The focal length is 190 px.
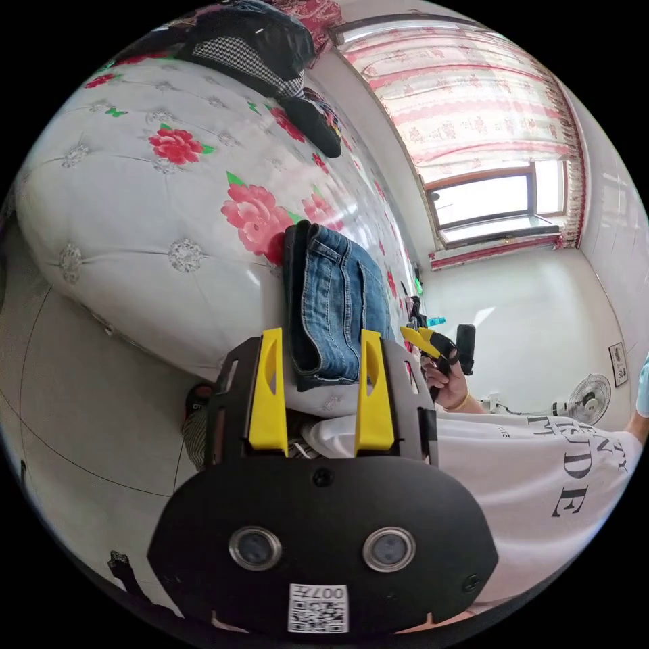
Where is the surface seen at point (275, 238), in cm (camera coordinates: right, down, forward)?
(-8.2, -14.6, 28.0)

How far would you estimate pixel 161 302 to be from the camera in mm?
139

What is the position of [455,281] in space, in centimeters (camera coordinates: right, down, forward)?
(183.0, -67.8, 228.1)

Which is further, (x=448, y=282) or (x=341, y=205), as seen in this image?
(x=448, y=282)

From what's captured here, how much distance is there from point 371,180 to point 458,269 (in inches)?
76.03

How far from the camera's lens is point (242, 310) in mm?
214

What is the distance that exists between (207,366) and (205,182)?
238 mm

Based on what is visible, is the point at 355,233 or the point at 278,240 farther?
the point at 355,233

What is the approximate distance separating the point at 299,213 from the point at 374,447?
16.05 inches

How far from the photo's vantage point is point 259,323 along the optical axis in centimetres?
23.3

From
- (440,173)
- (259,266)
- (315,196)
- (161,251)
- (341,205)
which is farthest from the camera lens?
(440,173)

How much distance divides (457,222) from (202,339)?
3184mm

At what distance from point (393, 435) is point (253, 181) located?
0.38 metres

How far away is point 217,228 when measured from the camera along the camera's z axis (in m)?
0.19

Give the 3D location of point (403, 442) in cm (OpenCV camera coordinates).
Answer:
(2.9, 4.2, 6.0)

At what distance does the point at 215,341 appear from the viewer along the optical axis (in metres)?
0.19

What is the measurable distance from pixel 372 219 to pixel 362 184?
26.1cm

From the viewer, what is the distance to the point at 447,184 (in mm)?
1664

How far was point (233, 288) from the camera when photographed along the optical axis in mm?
206

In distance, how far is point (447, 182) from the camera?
162.9cm

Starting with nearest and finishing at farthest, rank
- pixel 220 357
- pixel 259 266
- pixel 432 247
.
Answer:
pixel 220 357, pixel 259 266, pixel 432 247

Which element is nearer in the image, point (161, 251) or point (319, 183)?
point (161, 251)

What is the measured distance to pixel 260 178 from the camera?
0.27 metres
